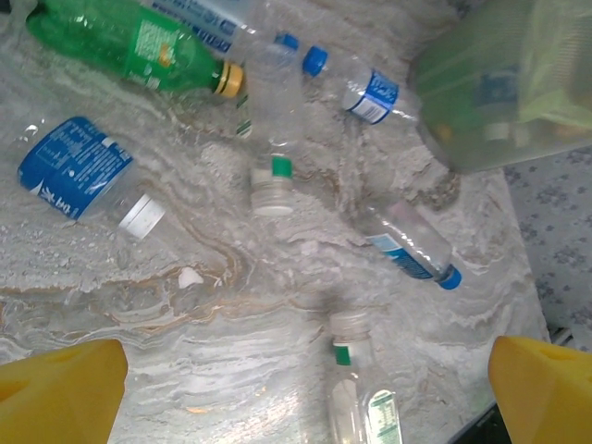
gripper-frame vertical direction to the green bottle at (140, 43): up
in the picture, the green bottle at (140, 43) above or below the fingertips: above
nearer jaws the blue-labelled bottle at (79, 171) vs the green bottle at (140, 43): blue-labelled bottle
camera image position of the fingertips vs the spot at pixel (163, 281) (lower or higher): lower
